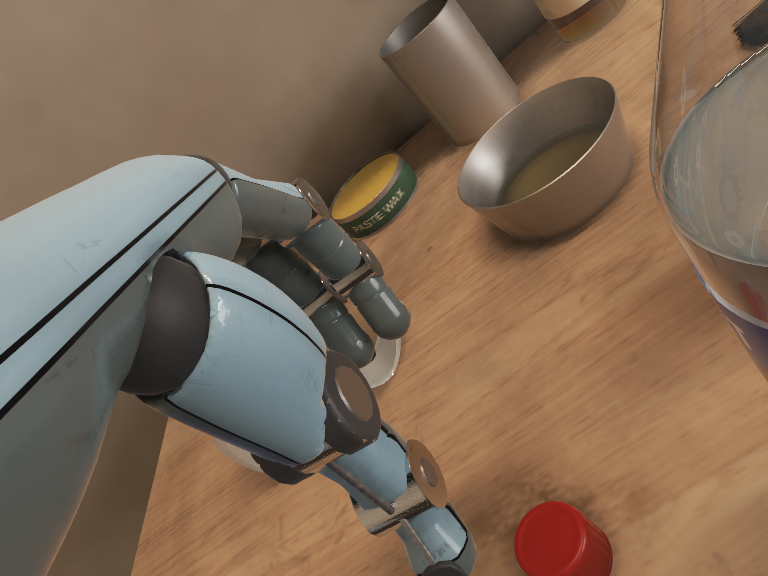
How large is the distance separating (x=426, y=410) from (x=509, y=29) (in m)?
0.445

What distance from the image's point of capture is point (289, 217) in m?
0.188

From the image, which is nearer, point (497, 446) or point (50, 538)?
point (50, 538)

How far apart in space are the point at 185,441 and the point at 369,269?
438mm

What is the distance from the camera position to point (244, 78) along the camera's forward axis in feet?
2.111

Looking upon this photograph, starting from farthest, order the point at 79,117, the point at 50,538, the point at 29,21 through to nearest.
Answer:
the point at 79,117, the point at 29,21, the point at 50,538

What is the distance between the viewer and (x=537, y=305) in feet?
1.253

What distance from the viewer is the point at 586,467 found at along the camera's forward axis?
0.950ft

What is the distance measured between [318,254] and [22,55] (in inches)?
21.87

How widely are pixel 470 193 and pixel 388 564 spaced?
254 millimetres

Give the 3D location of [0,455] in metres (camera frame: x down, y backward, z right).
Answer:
(0.016, -0.060, -0.037)

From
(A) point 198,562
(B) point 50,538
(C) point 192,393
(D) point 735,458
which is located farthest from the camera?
(A) point 198,562

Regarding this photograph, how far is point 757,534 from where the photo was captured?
226 mm

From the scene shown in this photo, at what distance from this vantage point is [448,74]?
0.538m

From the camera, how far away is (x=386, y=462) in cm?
14.7

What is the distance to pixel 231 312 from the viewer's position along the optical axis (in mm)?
108

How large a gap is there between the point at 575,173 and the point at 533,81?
0.243 metres

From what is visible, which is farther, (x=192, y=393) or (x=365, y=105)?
(x=365, y=105)

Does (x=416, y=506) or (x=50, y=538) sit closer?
(x=50, y=538)

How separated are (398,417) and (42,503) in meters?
0.346

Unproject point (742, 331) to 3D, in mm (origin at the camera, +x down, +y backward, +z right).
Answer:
(9, -131, 75)

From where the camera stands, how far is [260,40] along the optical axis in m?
0.626

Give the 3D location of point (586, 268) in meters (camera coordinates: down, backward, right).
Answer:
(-0.012, -0.374, 0.121)
